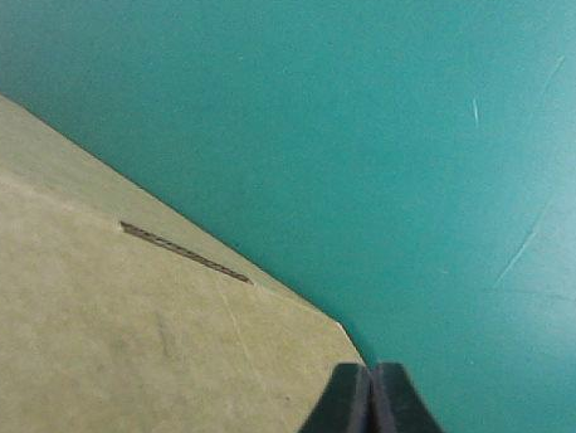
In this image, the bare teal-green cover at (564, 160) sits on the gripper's right.
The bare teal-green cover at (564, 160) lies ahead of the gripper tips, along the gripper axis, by 121 mm.
